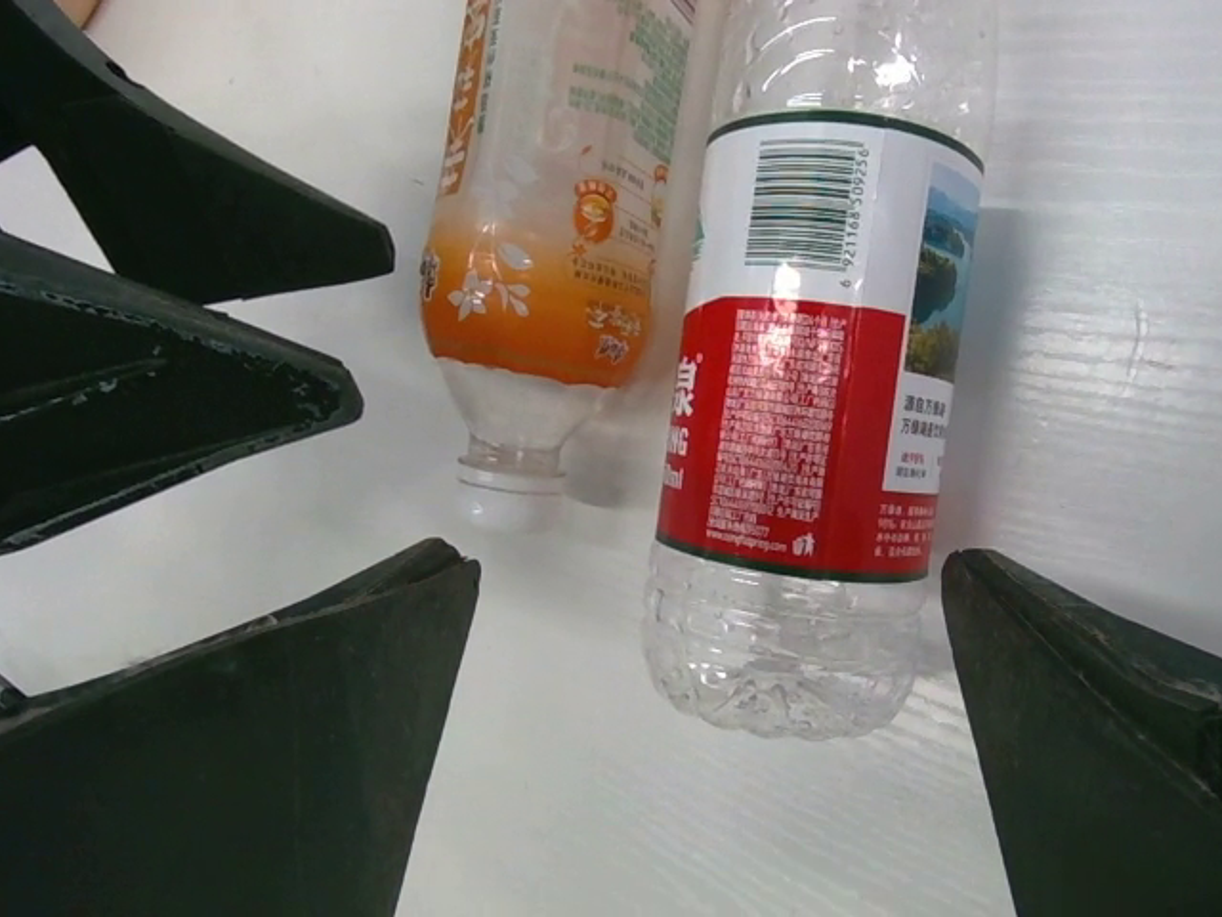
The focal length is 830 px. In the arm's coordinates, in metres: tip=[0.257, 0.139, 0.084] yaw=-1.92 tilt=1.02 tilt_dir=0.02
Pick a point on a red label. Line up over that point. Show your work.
Red label: at (778, 505)
Going straight down, the gripper lands at: (748, 550)
Offset right in the image ≈ 0.005 m
Offset up in the image ≈ 0.008 m
Image right, in the arm's axes = (cos(yaw), sin(yaw)) = (cos(-1.92), sin(-1.92)) = (-0.342, -0.940)
Image up, in the arm's axes = (-sin(yaw), cos(yaw)) = (0.940, -0.342)
Move = offset right * image right + offset up * image up = 0.005 * (-0.342, -0.940) + 0.008 * (0.940, -0.342) = (0.006, -0.007) m
New position = tip + move = (0.257, 0.139) + (0.006, -0.007) = (0.263, 0.132) m
Distance to move = sqrt(0.006^2 + (-0.007)^2) = 0.009 m
Lined up already (within 0.02 m)? 0.009 < 0.02, so yes
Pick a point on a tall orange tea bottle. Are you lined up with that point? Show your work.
Tall orange tea bottle: at (571, 67)
Going straight down, the gripper lands at: (748, 550)
Offset right in the image ≈ -0.056 m
Offset up in the image ≈ 0.117 m
Image right, in the arm's axes = (cos(yaw), sin(yaw)) = (cos(-1.92), sin(-1.92)) = (-0.342, -0.940)
Image up, in the arm's axes = (-sin(yaw), cos(yaw)) = (0.940, -0.342)
Move = offset right * image right + offset up * image up = -0.056 * (-0.342, -0.940) + 0.117 * (0.940, -0.342) = (0.129, 0.013) m
New position = tip + move = (0.257, 0.139) + (0.129, 0.013) = (0.386, 0.152) m
Distance to move = sqrt(0.129^2 + 0.013^2) = 0.130 m
Lined up (within 0.02 m)? 0.130 >= 0.02, so no
